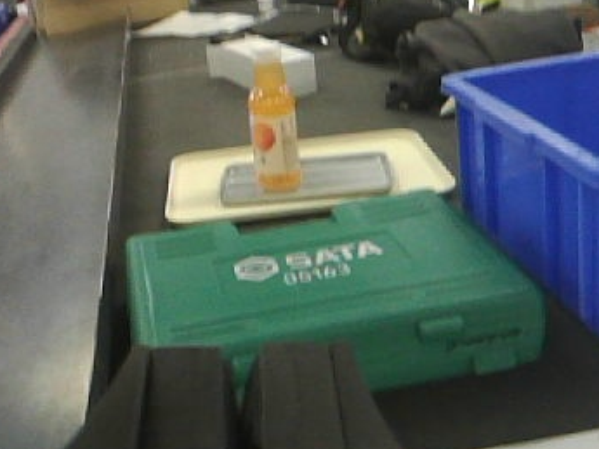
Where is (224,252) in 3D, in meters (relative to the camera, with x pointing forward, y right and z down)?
(0.832, -0.072, 0.027)

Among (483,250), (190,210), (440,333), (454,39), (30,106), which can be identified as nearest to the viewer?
(440,333)

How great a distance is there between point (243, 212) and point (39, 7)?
1.634 m

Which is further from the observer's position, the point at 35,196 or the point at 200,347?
the point at 35,196

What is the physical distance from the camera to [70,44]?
7.476 ft

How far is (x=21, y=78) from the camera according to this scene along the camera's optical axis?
6.311 ft

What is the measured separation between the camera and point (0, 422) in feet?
2.228

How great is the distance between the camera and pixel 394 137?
130.3 cm

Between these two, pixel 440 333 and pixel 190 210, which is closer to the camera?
pixel 440 333

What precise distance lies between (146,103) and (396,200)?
35.67 inches

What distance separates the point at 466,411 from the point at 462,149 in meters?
0.343

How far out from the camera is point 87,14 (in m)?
2.489

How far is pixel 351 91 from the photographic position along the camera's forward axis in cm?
162.4

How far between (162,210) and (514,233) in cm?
47.3

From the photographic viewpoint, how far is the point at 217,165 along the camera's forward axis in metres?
1.274

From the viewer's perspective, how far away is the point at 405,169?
1192 millimetres

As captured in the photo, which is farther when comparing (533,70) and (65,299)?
(533,70)

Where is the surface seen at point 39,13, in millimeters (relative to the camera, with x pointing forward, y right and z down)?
(2450, -760, -620)

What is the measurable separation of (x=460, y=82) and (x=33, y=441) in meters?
0.588

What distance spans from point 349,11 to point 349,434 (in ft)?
6.353

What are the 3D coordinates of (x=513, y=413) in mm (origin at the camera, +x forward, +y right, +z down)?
(725, 173, 154)

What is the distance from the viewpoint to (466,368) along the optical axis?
2.390 ft

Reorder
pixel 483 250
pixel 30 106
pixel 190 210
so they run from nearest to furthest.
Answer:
1. pixel 483 250
2. pixel 190 210
3. pixel 30 106
